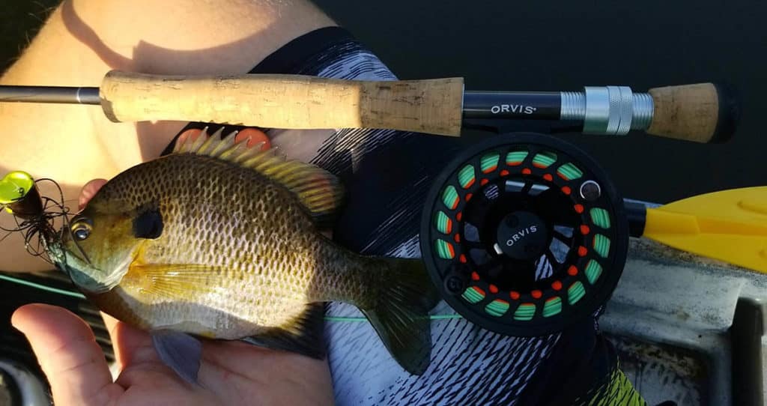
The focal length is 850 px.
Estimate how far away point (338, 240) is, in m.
0.45
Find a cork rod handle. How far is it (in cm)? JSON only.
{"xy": [287, 101], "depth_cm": 43.0}
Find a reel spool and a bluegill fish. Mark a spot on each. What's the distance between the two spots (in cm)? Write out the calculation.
Reel spool: at (524, 234), depth ≈ 36.8 cm
Bluegill fish: at (236, 255), depth ≈ 43.1 cm
Difference in the image plane ≈ 13.6 cm
Depth difference = 43.1 − 36.8 = 6.3 cm
Total distance = √(difference in the image plane² + depth difference²) = √(13.6² + 6.3²) = 15.0 cm
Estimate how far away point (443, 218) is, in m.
0.39
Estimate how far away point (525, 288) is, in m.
0.39
